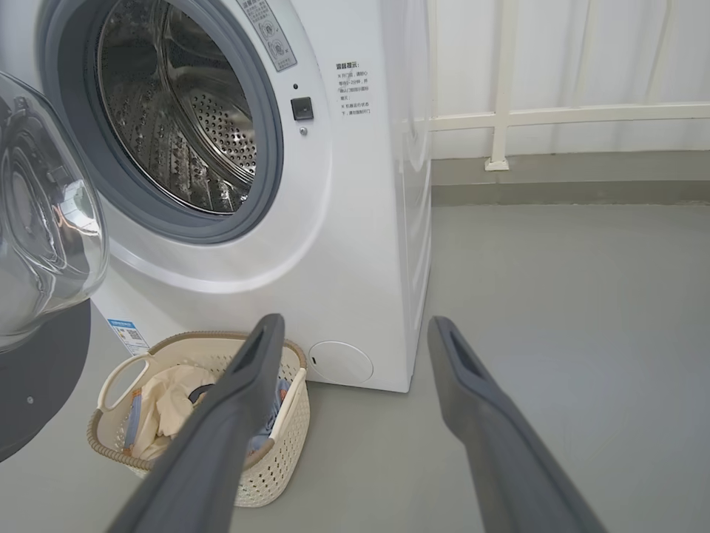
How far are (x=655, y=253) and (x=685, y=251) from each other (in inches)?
2.44

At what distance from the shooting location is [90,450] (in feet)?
1.91

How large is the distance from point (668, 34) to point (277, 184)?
105.3 cm

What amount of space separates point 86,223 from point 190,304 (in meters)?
0.24

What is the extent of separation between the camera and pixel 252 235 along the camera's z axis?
489mm

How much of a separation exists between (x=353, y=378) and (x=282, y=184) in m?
0.32

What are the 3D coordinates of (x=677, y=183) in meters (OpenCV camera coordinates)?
(0.835, -0.214, 0.957)

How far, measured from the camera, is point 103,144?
49.7 centimetres

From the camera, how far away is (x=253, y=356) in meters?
0.08

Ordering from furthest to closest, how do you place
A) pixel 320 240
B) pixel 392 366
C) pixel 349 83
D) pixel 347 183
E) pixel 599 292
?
pixel 599 292, pixel 392 366, pixel 320 240, pixel 347 183, pixel 349 83

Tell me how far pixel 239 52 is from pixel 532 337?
2.064ft

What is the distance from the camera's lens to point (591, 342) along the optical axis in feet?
2.10

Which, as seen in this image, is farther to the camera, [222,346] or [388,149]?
[222,346]

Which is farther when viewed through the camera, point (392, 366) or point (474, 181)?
point (474, 181)

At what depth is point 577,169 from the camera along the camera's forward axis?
107.9 centimetres

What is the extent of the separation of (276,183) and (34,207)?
9.27 inches

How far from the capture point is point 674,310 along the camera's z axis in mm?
674

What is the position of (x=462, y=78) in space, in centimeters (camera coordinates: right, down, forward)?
(30.5, -53.6, 105.7)

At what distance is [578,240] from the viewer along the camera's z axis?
0.90m

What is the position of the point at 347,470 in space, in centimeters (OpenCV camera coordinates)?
(-1.0, 28.2, 51.1)

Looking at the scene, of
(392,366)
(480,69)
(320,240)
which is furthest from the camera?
(480,69)

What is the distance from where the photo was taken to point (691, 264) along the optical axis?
2.532 ft
